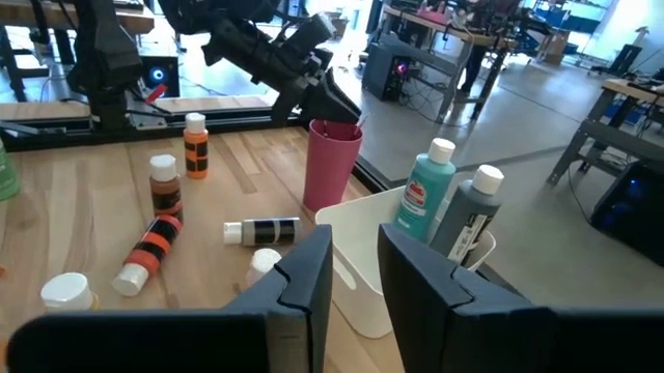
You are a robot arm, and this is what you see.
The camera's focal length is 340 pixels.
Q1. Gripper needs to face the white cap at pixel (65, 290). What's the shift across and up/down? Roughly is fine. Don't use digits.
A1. One hundred ninety-eight millimetres to the left; ninety-nine millimetres down.

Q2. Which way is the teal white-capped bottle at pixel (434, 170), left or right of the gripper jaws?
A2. Right.

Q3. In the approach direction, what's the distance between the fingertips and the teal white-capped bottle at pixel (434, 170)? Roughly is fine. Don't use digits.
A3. Two hundred eighty-eight millimetres.

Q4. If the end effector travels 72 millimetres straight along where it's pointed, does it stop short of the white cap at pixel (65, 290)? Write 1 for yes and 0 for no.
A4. 1

